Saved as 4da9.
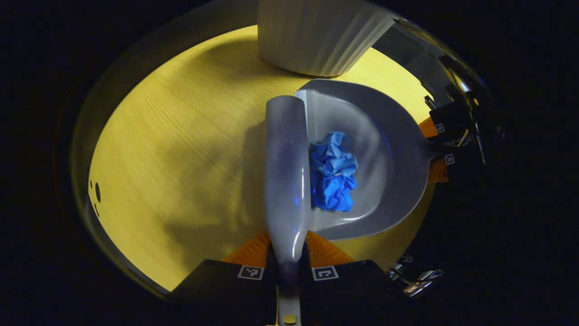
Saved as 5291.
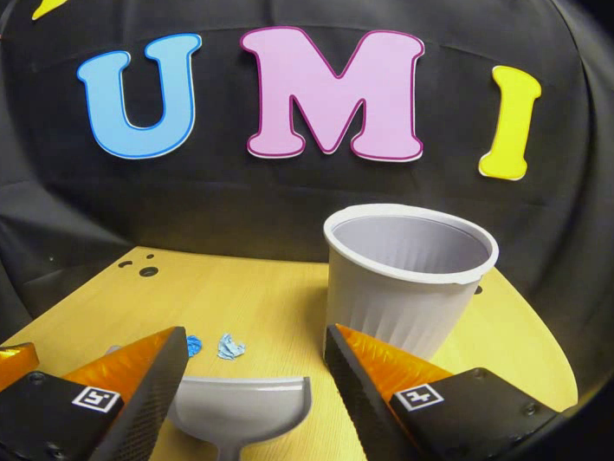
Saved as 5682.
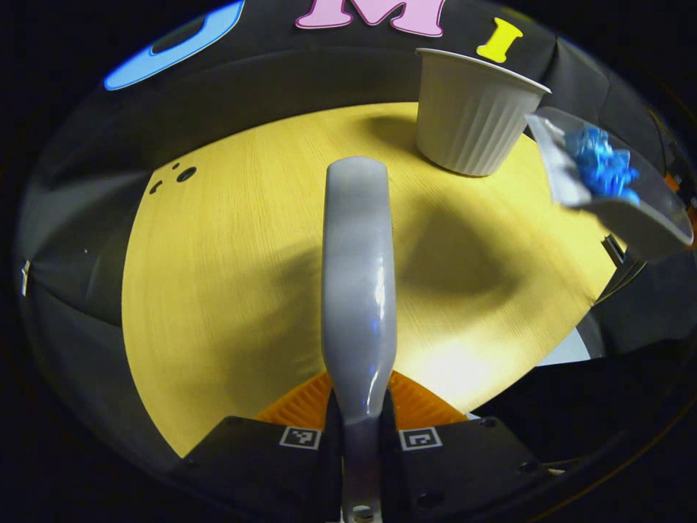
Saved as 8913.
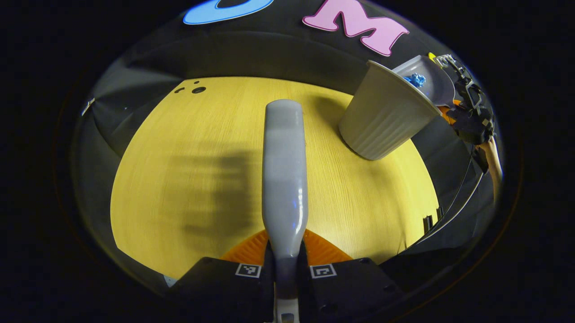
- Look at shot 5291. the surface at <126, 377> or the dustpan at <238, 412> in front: The surface at <126, 377>.
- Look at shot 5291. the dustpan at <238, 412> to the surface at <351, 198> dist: 20.0 inches.
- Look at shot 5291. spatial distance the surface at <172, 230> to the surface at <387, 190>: 22.1 inches.
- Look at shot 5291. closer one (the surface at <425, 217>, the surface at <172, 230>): The surface at <425, 217>.
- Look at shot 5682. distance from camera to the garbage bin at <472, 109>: 8.4 inches.
